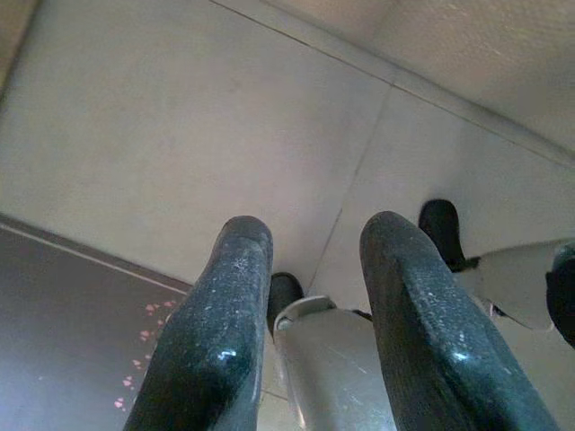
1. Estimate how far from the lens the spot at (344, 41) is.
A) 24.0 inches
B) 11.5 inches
A) 24.0 inches
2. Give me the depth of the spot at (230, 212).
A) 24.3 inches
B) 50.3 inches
A) 24.3 inches
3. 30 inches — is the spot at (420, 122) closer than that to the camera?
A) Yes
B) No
A) Yes
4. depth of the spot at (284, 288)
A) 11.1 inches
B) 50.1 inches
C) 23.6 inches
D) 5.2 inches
C) 23.6 inches
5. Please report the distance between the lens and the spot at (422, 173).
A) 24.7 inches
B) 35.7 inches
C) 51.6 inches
A) 24.7 inches
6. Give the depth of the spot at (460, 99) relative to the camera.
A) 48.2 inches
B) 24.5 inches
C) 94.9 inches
B) 24.5 inches
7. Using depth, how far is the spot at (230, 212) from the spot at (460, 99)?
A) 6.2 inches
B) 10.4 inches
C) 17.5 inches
C) 17.5 inches
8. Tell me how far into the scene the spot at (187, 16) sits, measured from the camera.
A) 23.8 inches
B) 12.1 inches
A) 23.8 inches
